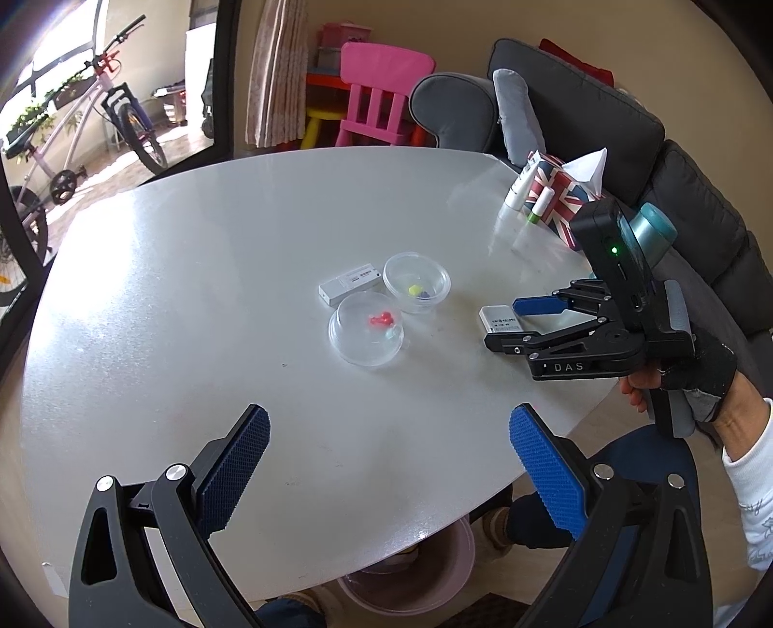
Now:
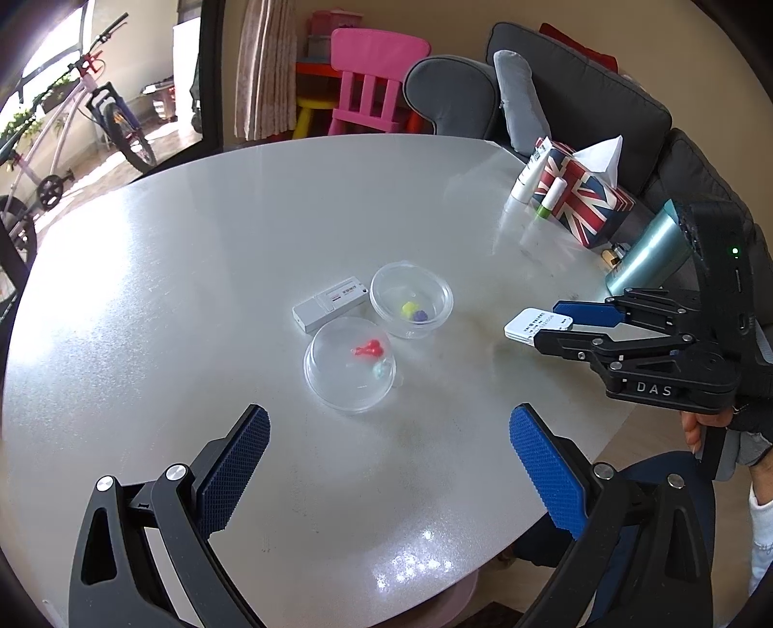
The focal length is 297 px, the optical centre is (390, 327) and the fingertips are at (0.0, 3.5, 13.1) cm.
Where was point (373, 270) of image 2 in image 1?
[385, 259]
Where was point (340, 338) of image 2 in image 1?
[359, 310]
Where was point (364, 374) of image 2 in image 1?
[378, 336]
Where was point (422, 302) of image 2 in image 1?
[425, 285]
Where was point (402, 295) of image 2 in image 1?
[409, 280]
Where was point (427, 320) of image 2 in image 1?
[429, 297]
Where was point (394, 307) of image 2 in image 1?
[402, 288]
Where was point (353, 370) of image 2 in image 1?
[369, 334]
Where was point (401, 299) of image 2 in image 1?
[408, 283]
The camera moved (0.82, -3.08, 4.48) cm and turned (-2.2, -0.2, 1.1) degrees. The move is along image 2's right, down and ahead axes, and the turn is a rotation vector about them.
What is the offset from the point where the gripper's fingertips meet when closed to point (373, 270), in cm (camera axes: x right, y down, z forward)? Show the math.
Same point in image 1: (385, 259)
Lens distortion: small
Corrected for the turn = (385, 259) rotated by (2.2, 0.2, -1.1) degrees = (385, 247)
Parallax in y = 247 - 270 = -23 px
Pixels from centre = 247 - 327 = -80 px
Depth = (focal length × move down - pixels from centre × move ahead) / parallax = (297 × (-3.08) - (-80) × 4.48) / (-23) = (-914.76 - (-358.4)) / (-23) = -556.36 / (-23) = 24.2 cm
Right of the camera = (x - centre x) × depth / focal length = (373 - 390) × 24.2 / 297 = -1.4 cm
Down from the camera = (y - centre y) × depth / focal length = (270 - 327) × 24.2 / 297 = -4.6 cm
From the fingertips = (right, down, depth) - fingertips = (-1.4, -4.6, 24.2) - (0.0, 3.5, 13.1) = (-1.4, -8.1, 11.1) cm
Between the fingers? no
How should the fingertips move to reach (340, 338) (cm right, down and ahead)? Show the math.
Same point in image 1: (359, 310)
Lens distortion: small
Corrected for the turn = (359, 310) rotated by (2.2, 0.2, -1.1) degrees = (360, 299)
Parallax in y = 299 - 338 = -39 px
Pixels from centre = 299 - 327 = -28 px
Depth = (focal length × move down - pixels from centre × move ahead) / parallax = (297 × (-3.08) - (-28) × 4.48) / (-39) = (-914.76 - (-125.44)) / (-39) = -789.32 / (-39) = 20.2 cm
Right of the camera = (x - centre x) × depth / focal length = (340 - 390) × 20.2 / 297 = -3.4 cm
Down from the camera = (y - centre y) × depth / focal length = (338 - 327) × 20.2 / 297 = 0.7 cm
From the fingertips = (right, down, depth) - fingertips = (-3.4, 0.7, 20.2) - (0.0, 3.5, 13.1) = (-3.4, -2.8, 7.1) cm
Between the fingers? no
